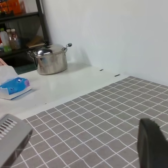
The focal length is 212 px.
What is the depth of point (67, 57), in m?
1.669
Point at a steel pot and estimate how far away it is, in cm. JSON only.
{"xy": [50, 59], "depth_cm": 134.3}
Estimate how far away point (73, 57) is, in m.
1.594
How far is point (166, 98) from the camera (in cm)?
79.3
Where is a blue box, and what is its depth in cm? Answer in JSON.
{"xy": [11, 85], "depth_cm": 106.2}
